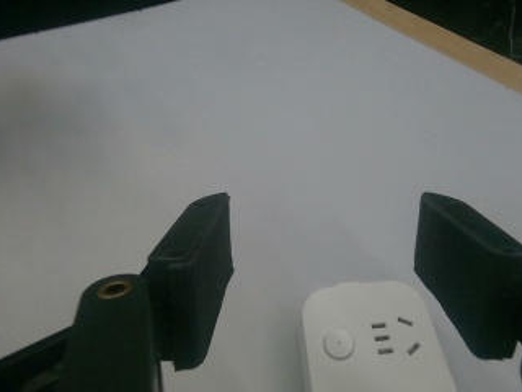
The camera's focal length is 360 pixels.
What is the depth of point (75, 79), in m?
0.372
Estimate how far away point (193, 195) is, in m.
0.274
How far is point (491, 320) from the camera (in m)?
0.072
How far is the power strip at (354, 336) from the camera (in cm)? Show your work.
True span ≈ 6.8 cm
Edge pixels: (300, 336), (436, 336)
Span in pixels = 436 − 300 = 136 px
Depth = focal length × true span / span in pixels = 360 × 6.8 / 136 = 18.0 cm
